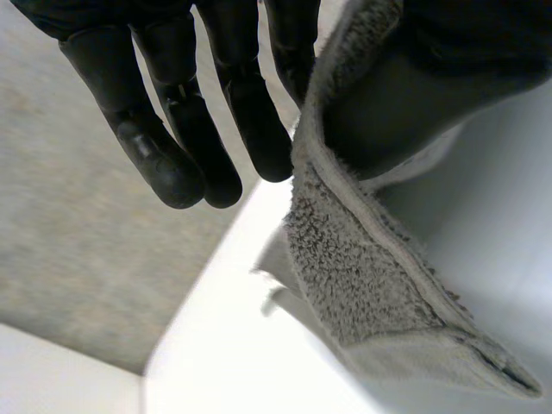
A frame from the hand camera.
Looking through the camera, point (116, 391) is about 54.8 cm away.
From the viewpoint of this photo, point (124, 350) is 62.4 cm away.
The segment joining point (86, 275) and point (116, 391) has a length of 19.9 cm.
